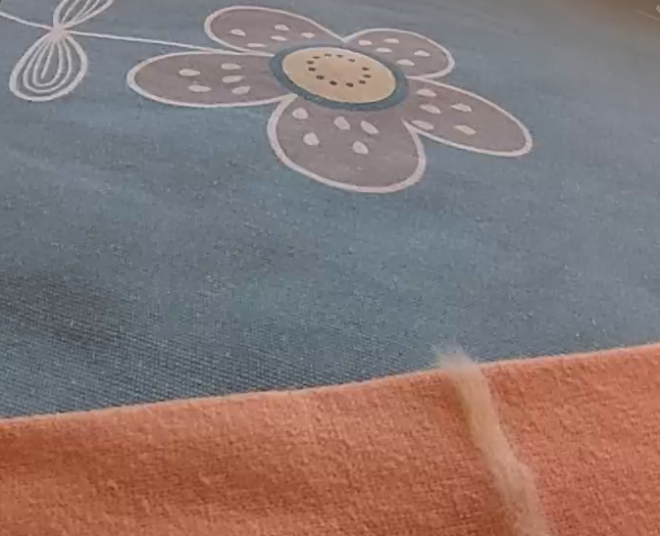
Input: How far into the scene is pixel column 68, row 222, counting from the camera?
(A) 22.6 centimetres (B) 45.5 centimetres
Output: (A) 22.6 centimetres
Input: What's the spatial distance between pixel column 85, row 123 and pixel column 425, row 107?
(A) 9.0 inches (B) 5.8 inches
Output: (B) 5.8 inches
